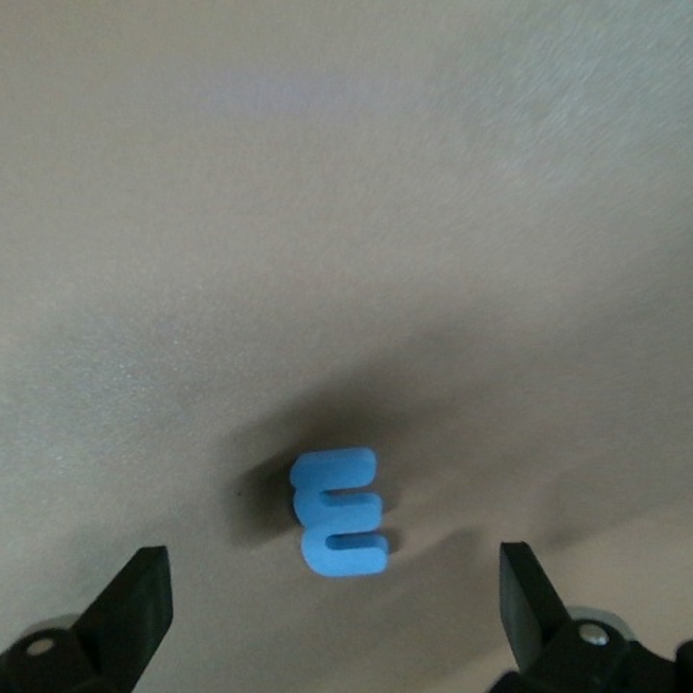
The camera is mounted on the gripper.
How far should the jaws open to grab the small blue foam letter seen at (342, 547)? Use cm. approximately 2.3 cm
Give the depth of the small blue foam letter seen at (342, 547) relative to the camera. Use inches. approximately 6.3 in
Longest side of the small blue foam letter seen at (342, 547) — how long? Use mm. approximately 37 mm
